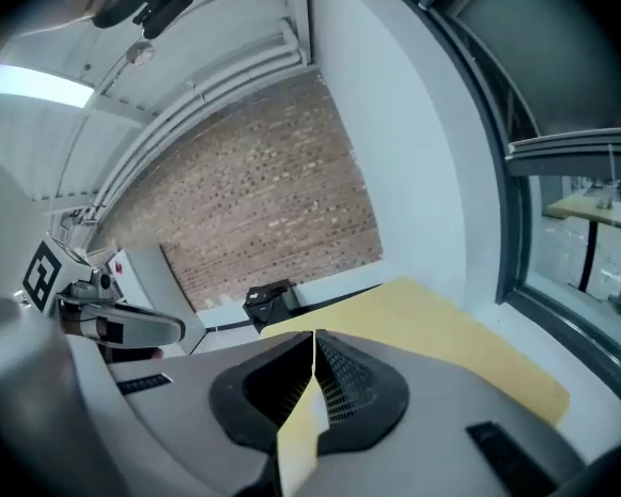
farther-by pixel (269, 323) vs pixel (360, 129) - 0.44 m.
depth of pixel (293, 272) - 1.77 m.
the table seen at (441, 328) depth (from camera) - 0.30 m.
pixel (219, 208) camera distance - 1.64 m.
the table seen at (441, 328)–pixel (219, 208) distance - 1.99 m.
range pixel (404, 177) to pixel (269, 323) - 1.62 m.
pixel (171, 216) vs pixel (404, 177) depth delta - 0.93 m.
